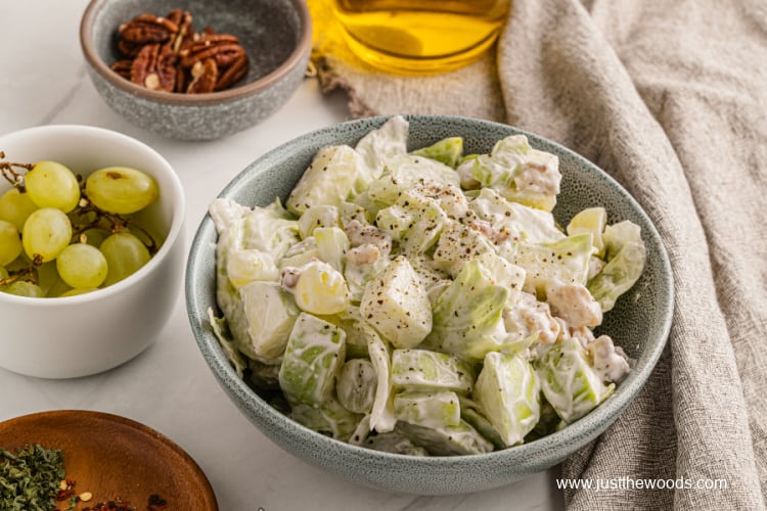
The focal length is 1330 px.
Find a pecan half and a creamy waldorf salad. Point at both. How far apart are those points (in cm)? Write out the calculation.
Pecan half: pixel (213, 52), depth ~ 63.2 cm
Creamy waldorf salad: pixel (424, 294), depth ~ 46.8 cm
Difference in the image plane ~ 14.6 cm
Depth difference = 63.2 - 46.8 = 16.4 cm
Straight-line distance = sqrt(difference in the image plane**2 + depth difference**2) = sqrt(14.6**2 + 16.4**2) = 22.0 cm
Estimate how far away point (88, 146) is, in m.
0.537
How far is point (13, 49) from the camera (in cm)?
67.1
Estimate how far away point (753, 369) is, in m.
0.521
